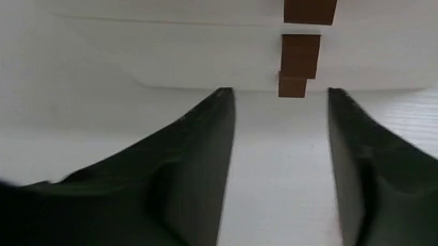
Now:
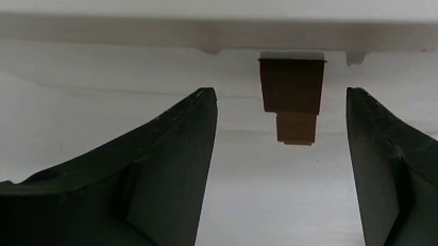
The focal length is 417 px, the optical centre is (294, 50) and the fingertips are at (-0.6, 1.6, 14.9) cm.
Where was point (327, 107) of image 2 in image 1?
[333, 39]
